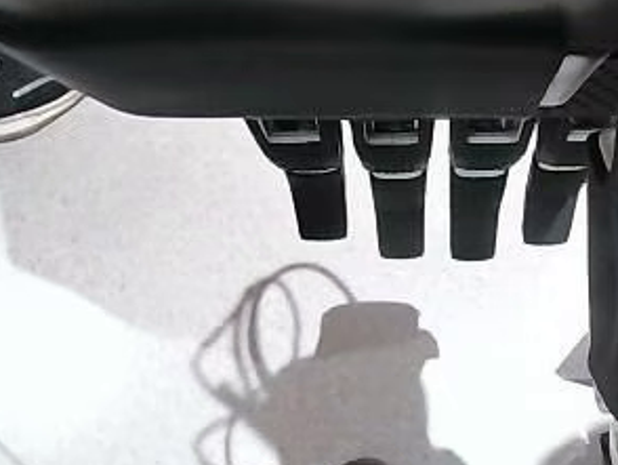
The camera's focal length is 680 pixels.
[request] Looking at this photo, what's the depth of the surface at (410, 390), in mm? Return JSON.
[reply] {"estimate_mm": 462}
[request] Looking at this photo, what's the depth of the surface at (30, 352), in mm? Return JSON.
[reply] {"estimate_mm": 494}
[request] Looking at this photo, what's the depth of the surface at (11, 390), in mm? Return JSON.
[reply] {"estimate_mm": 486}
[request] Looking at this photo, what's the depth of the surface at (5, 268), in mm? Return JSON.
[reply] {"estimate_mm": 515}
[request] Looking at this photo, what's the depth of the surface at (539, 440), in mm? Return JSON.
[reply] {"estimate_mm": 440}
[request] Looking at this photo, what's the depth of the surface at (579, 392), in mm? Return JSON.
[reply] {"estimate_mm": 447}
